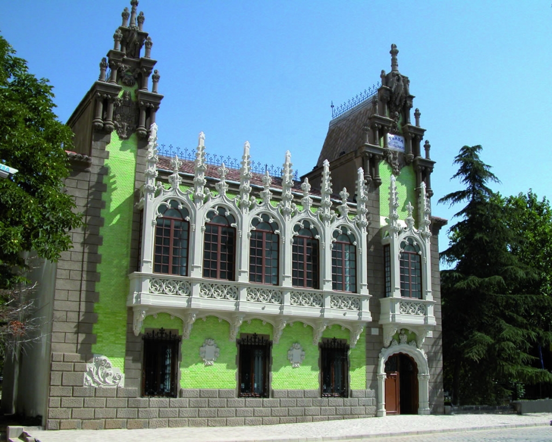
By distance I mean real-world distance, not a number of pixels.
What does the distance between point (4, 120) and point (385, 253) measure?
18.2 m

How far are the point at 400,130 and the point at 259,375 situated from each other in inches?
592

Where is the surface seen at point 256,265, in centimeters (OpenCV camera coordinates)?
(-81, 187, 2623)

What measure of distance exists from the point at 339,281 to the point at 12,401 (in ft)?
52.9

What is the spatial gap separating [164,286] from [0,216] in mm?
6860

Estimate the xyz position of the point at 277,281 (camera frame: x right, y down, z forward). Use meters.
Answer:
(0.08, 2.60, 26.42)

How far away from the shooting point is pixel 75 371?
22.4 meters

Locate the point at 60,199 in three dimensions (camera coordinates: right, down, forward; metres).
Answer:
(-6.90, -0.67, 19.83)

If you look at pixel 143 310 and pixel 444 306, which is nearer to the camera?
pixel 143 310

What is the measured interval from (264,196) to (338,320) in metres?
6.38

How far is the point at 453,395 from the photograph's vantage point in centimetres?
3472

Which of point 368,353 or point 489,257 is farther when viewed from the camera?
point 489,257

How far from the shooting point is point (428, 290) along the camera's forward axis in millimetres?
29969

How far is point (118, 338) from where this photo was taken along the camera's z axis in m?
23.4

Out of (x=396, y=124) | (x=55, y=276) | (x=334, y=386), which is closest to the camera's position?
(x=55, y=276)

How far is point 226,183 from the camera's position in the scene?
26484 millimetres

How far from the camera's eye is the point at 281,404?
2570cm

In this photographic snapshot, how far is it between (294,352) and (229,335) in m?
3.19

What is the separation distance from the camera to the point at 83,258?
23.4 metres

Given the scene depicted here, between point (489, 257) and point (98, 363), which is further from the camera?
point (489, 257)

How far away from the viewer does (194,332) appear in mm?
24672

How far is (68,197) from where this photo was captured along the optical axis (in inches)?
810

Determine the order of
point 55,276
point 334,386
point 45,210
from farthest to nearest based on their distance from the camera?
point 334,386 → point 55,276 → point 45,210
